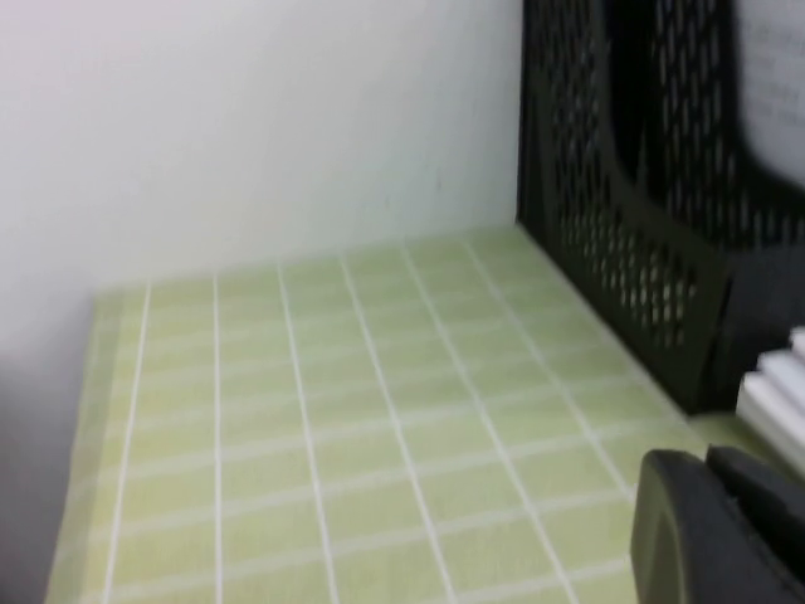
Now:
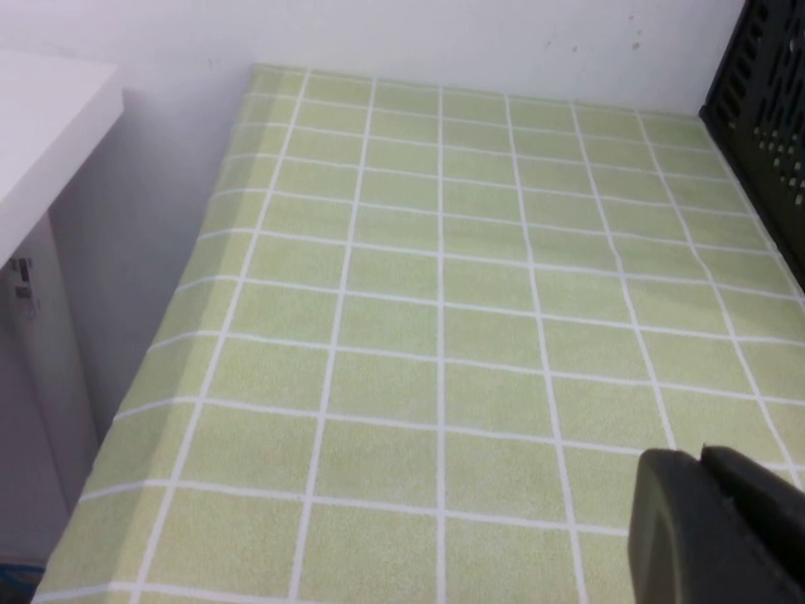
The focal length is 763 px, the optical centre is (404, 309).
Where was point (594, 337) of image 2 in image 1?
[467, 478]
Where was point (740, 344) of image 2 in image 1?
[597, 439]
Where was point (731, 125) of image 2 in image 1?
[542, 228]
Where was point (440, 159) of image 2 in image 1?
[291, 337]
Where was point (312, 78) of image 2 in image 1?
[154, 290]
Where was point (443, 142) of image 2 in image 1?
[291, 319]
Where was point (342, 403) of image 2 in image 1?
out of view
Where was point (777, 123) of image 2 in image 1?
[575, 222]
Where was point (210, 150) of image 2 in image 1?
[73, 383]
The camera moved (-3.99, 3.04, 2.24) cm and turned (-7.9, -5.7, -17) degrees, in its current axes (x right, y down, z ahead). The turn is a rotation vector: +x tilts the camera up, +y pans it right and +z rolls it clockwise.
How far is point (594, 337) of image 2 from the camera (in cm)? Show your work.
In image 1: (467, 478)
Lens distortion: small
Corrected for the turn = (467, 478) rotated by (7.9, 5.7, 17) degrees = (505, 395)
Shift in x = 505 - 594 = -89 px
Pixels from centre = 505 - 404 = 101 px
Depth = (focal length * move right - pixels from centre * move ahead) / shift = (763 * (-3.99) - 101 * 2.24) / (-89) = (-3044.37 - 226.24) / (-89) = -3270.61 / (-89) = 36.7 cm
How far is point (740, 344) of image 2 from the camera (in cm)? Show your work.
In image 1: (597, 439)
Lens distortion: small
Corrected for the turn = (597, 439) rotated by (7.9, 5.7, 17) degrees = (643, 398)
Shift in x = 643 - 740 = -97 px
Pixels from centre = 643 - 404 = 239 px
Depth = (focal length * move right - pixels from centre * move ahead) / shift = (763 * (-3.99) - 239 * 2.24) / (-97) = (-3044.37 - 535.36) / (-97) = -3579.73 / (-97) = 36.9 cm
